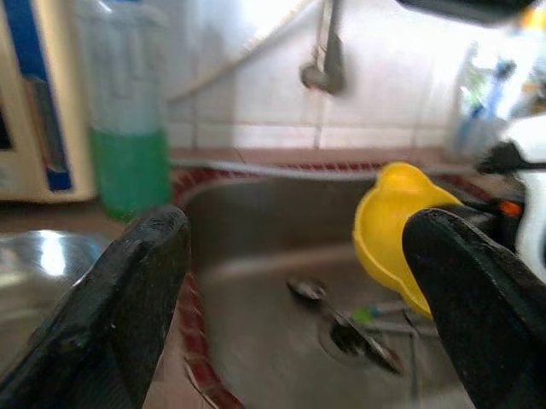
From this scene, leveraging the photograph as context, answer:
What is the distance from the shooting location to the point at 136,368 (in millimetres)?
68

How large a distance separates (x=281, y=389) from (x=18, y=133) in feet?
1.063

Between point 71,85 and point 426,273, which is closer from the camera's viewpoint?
point 426,273

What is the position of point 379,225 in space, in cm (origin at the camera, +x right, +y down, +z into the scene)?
(8.7, 1.8, 28.3)

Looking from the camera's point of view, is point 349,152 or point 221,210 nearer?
point 221,210

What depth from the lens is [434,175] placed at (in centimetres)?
51.3

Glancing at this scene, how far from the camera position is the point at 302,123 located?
0.521m

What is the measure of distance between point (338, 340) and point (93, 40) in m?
0.381

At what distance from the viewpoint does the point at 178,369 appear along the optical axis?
0.186m

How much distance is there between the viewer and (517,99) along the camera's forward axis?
1.751 ft

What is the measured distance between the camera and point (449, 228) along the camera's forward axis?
0.274 ft

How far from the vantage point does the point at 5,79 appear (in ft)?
0.752

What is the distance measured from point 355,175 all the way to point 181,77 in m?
0.263

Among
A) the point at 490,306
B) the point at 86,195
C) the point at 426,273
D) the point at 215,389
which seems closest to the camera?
the point at 490,306

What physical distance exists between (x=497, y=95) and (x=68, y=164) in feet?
1.796

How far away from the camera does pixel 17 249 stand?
0.220 metres

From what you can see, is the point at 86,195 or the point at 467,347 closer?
the point at 467,347

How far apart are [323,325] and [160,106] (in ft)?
1.023

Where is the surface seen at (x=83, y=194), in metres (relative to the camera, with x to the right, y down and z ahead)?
(-0.161, -0.008, 0.285)

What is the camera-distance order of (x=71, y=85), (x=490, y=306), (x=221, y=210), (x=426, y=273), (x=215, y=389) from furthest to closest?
(x=221, y=210) → (x=71, y=85) → (x=215, y=389) → (x=426, y=273) → (x=490, y=306)

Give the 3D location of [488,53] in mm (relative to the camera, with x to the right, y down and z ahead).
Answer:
(296, -210, 468)

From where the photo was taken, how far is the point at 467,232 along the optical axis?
8.1 centimetres
